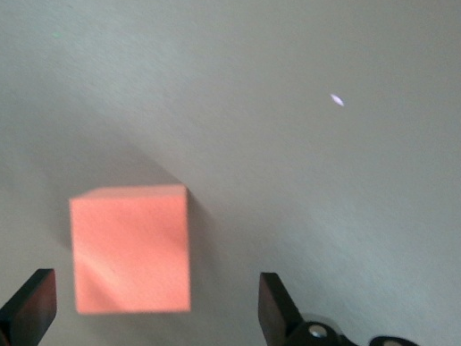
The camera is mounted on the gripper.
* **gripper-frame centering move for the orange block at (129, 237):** 1.5cm to the left, then 2.1cm up
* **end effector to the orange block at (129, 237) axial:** 1.5cm
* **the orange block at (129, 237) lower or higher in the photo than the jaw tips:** higher
